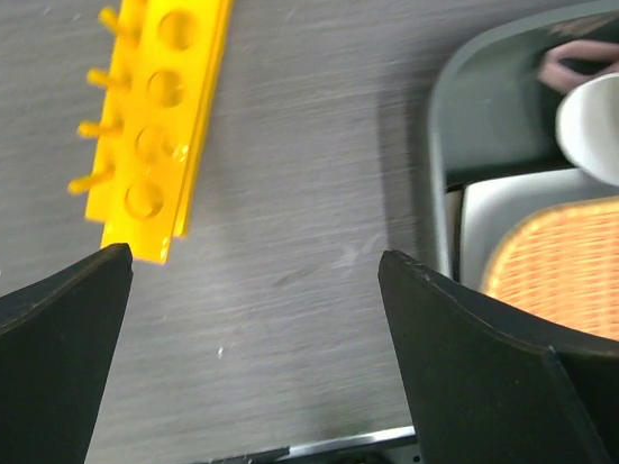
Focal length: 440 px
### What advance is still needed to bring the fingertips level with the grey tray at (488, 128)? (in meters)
0.189

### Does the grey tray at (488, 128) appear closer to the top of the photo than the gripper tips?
yes

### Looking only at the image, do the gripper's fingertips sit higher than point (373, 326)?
yes

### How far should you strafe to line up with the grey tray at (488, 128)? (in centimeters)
18.2 to the right

